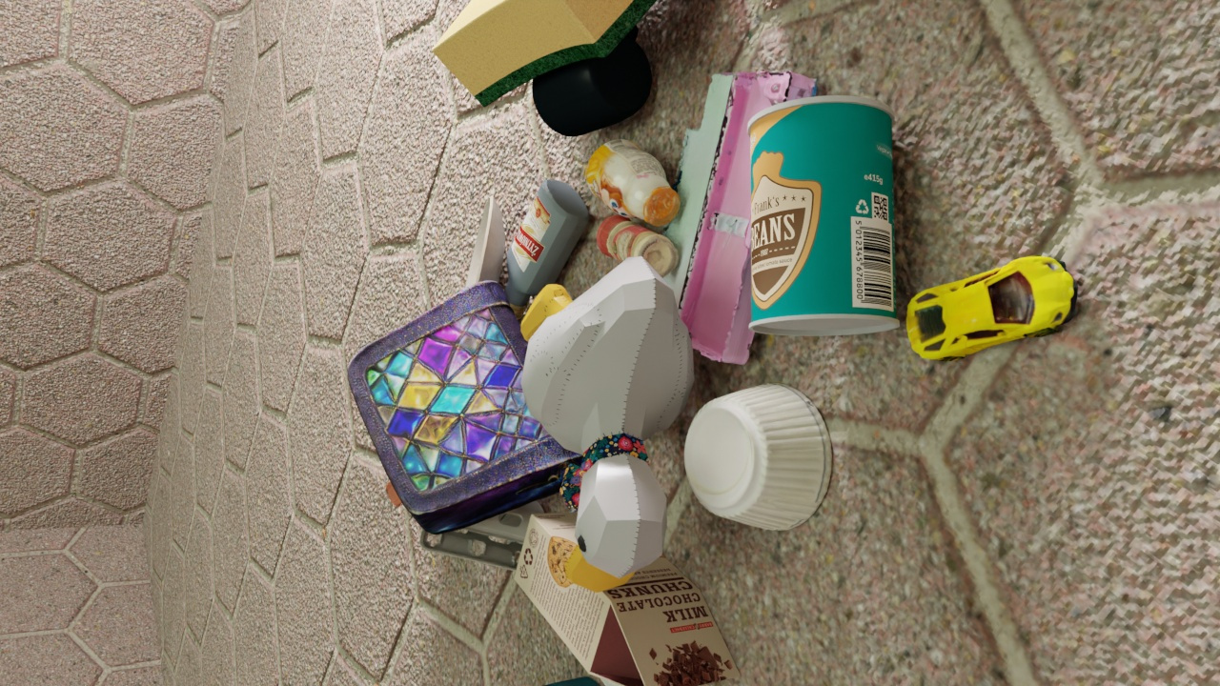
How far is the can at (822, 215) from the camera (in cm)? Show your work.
Endpoints: (822, 96), (824, 335)
Actual size: about 16.4 cm
Size in the image = sqrt((824 - 822)^2 + (335 - 96)^2) = 239 px
Focal length: about 870 px
Depth = focal length * actual size / size in the image = 870 * 16.4 / 239 = 59.7 cm
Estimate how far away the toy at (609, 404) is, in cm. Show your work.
Endpoints: (585, 291), (658, 558)
Actual size: about 22.2 cm
Size in the image = sqrt((658 - 585)^2 + (558 - 291)^2) = 277 px
Depth = focal length * actual size / size in the image = 870 * 22.2 / 277 = 69.7 cm
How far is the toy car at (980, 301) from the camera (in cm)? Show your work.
Endpoints: (906, 330), (1076, 284)
Actual size: about 10.9 cm
Size in the image = sqrt((1076 - 906)^2 + (330 - 284)^2) = 176 px
Depth = focal length * actual size / size in the image = 870 * 10.9 / 176 = 53.9 cm
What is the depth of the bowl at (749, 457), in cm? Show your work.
Endpoints: (683, 457), (832, 457)
Actual size: about 11.5 cm
Size in the image = 832 - 683 = 149 px
Depth = focal length * actual size / size in the image = 870 * 11.5 / 149 = 67.1 cm
